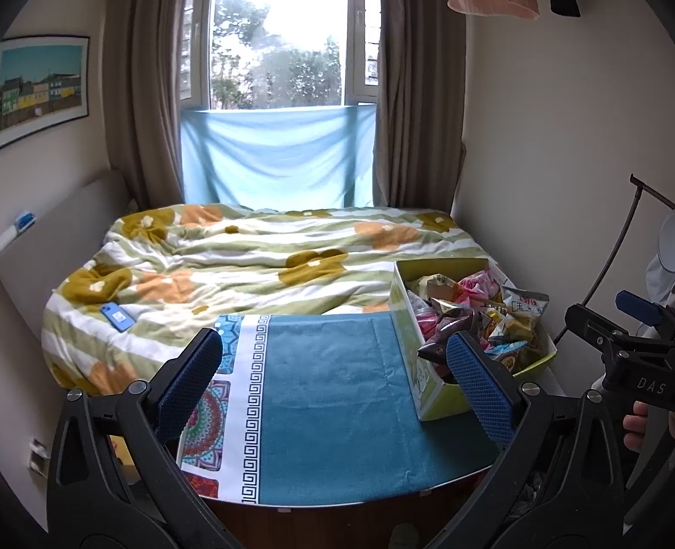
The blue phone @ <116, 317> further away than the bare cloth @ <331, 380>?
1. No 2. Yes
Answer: 2
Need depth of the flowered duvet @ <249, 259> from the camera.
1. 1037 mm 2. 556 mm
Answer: 1
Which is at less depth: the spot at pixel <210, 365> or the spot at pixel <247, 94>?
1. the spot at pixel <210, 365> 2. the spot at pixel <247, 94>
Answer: 1
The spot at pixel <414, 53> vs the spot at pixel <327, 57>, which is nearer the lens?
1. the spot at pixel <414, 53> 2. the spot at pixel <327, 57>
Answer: 1
